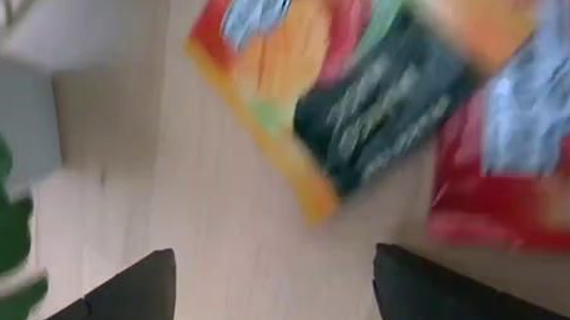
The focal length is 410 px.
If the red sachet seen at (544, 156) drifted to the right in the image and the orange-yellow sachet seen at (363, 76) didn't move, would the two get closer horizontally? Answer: no
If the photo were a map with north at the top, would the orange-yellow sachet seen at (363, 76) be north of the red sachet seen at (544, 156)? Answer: yes
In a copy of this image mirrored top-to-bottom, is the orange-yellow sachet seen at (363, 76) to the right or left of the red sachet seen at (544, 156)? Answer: left
